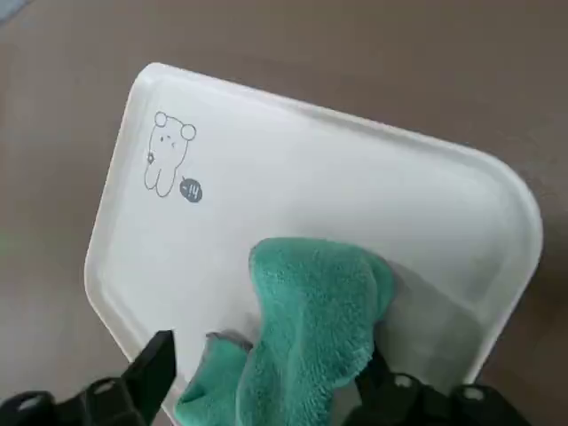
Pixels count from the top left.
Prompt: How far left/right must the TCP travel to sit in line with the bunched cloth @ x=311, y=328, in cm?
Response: Right by 1.9 cm.

